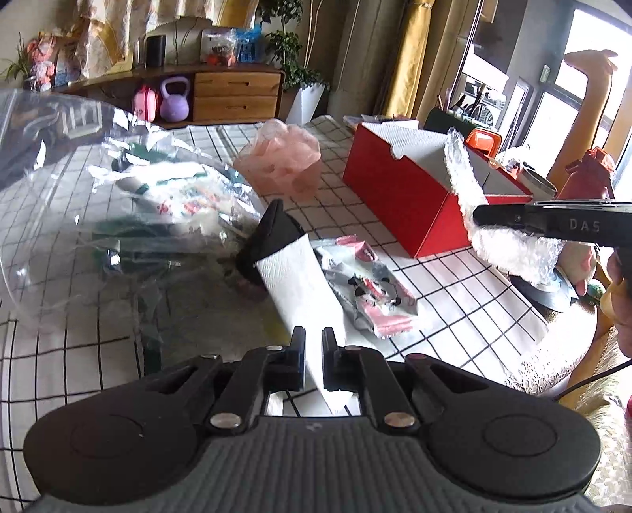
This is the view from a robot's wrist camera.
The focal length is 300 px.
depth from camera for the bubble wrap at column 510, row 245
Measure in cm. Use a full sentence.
The bubble wrap at column 510, row 245 sits 18.3 cm from the camera.
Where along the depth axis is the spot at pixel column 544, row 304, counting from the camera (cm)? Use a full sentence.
From the lens, the spot at pixel column 544, row 304 is about 33.8 cm away.
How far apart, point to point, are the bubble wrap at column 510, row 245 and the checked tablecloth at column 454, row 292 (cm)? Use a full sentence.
The estimated distance from the checked tablecloth at column 454, row 292 to the bubble wrap at column 510, row 245 is 16.2 cm.
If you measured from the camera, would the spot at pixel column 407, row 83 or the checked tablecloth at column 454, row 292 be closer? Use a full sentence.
Between the spot at pixel column 407, row 83 and the checked tablecloth at column 454, row 292, the one closer to the camera is the checked tablecloth at column 454, row 292.
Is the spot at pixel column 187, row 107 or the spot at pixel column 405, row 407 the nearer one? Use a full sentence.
Between the spot at pixel column 187, row 107 and the spot at pixel column 405, row 407, the one that comes first in depth is the spot at pixel column 405, row 407.
